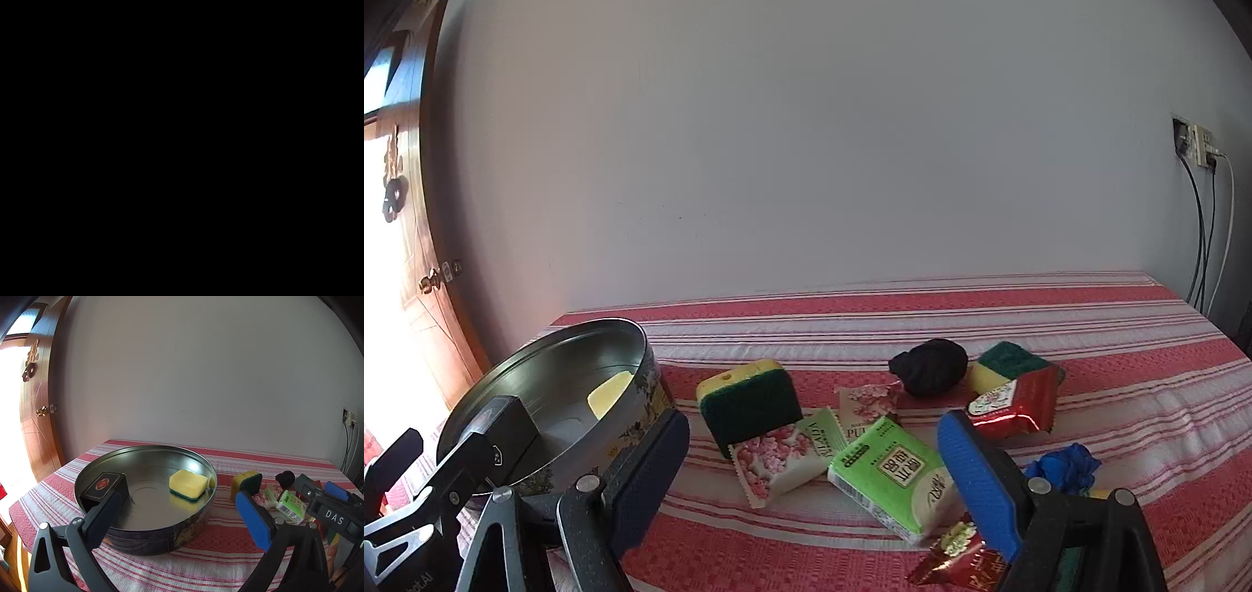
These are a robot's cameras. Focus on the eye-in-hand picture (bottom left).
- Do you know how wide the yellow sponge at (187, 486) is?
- roughly 7.3cm
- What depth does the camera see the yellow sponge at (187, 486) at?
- 24.1cm.
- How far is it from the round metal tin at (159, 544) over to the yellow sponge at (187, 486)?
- It's about 12.1cm.
